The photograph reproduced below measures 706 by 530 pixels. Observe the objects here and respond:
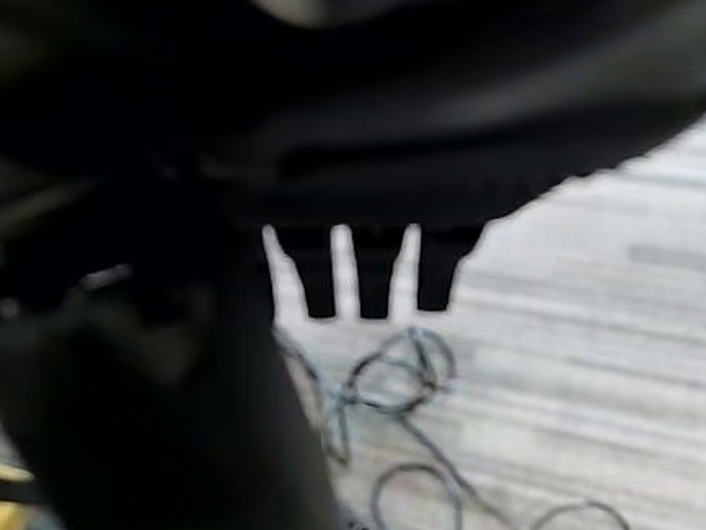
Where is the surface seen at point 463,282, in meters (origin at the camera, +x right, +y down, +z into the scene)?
(0.143, 0.022, 0.626)

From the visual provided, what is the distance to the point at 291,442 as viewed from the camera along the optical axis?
0.086 m

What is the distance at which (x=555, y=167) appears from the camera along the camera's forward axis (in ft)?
0.204

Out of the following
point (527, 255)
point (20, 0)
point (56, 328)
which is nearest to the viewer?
point (20, 0)

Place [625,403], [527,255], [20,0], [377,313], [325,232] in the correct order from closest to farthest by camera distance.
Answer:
[20,0]
[325,232]
[377,313]
[625,403]
[527,255]

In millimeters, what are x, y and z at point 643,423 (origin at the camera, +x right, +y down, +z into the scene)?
(317, 172, 509)

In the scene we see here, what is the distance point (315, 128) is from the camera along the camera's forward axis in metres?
0.058

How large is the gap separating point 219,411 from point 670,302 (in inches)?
24.85

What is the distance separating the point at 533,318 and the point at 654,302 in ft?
0.461

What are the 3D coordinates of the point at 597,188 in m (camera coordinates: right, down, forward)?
(0.325, -0.102, 0.655)

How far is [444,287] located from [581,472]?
1.609ft

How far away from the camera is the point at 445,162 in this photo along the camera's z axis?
0.061 meters

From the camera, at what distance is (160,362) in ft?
0.234

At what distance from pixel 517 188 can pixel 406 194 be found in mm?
15

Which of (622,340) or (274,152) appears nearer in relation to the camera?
(274,152)

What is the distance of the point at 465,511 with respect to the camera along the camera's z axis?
0.500 m

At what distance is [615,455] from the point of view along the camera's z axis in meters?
0.499

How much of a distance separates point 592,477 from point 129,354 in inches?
21.78

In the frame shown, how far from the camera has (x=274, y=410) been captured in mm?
82

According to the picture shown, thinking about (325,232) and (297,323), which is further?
(297,323)

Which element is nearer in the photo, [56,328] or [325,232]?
[56,328]

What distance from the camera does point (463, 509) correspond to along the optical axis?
1.643ft

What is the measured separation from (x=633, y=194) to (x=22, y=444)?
71.4 cm
